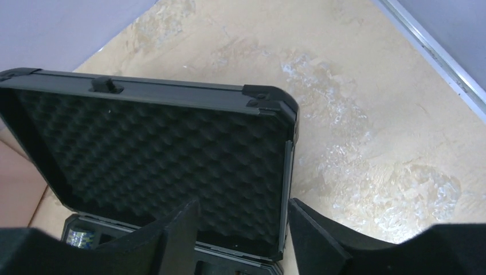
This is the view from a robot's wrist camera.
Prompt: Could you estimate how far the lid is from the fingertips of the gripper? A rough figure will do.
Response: The Euclidean distance from the gripper fingertips to the lid is 7 inches.

